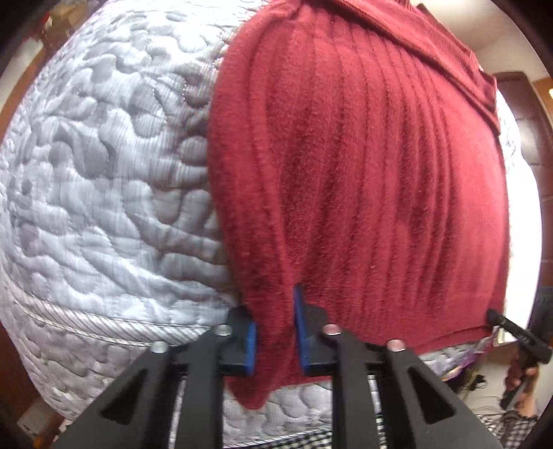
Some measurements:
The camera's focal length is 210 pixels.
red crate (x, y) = not in the image
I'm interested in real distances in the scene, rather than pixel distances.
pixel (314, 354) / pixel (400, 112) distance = 17cm
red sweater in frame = yes
